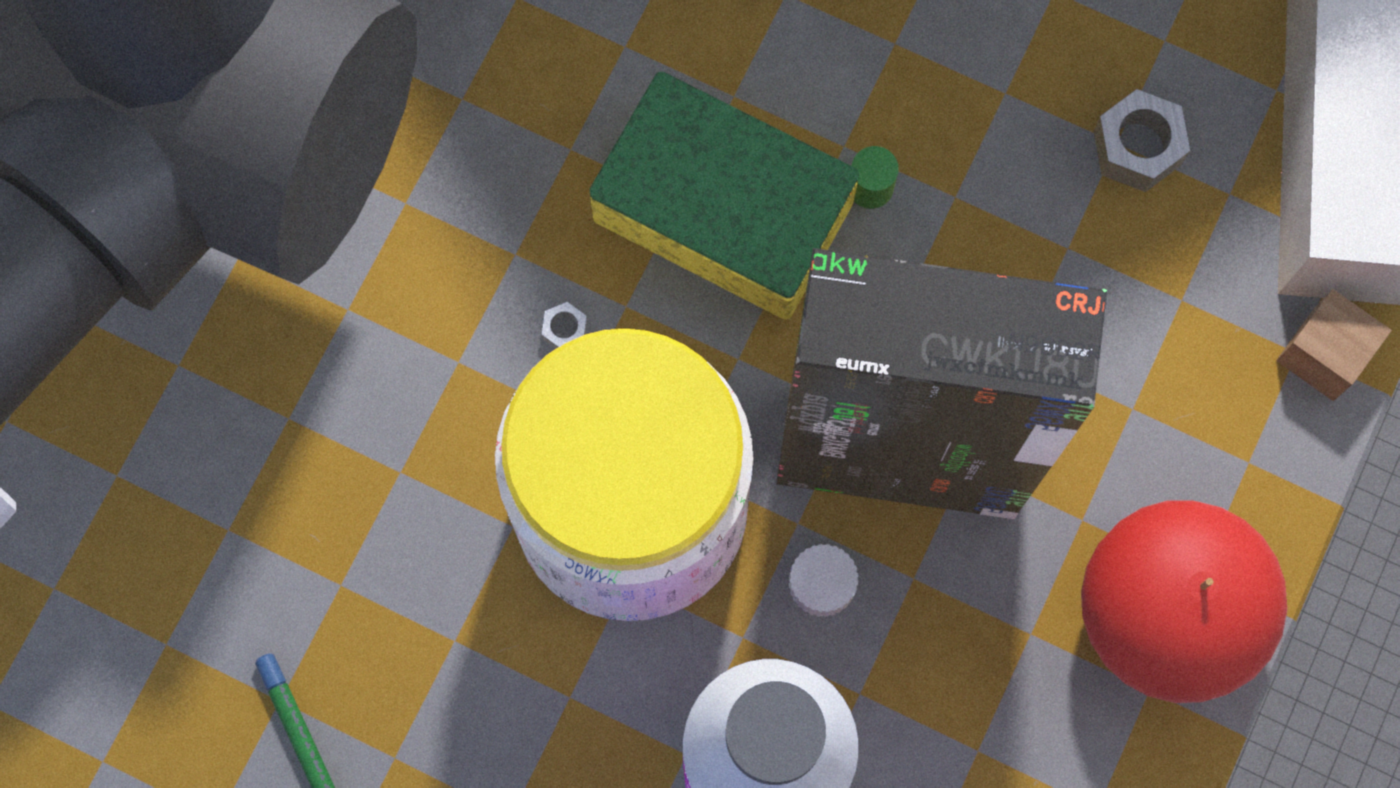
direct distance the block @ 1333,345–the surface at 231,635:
42.8 cm.
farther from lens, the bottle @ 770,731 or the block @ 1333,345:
The block.
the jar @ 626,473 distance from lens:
76.5 cm.
